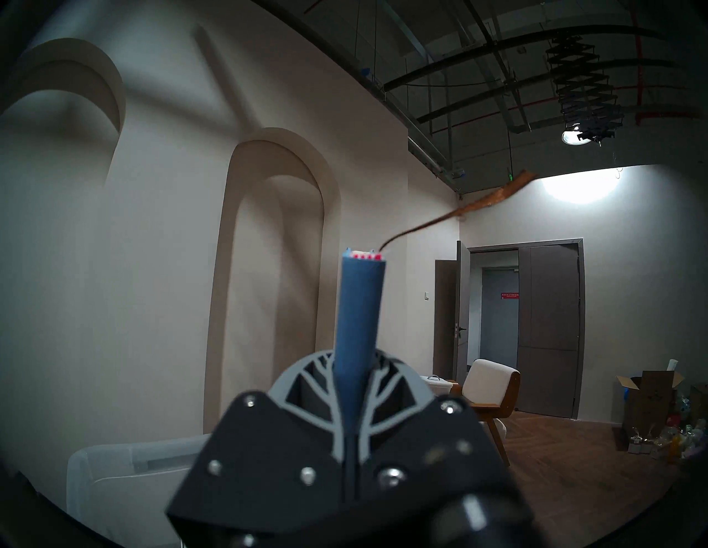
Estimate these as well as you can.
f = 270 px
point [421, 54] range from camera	3.40 meters
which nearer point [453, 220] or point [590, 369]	point [590, 369]
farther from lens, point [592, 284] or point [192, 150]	point [592, 284]
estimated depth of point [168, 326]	1.05 meters
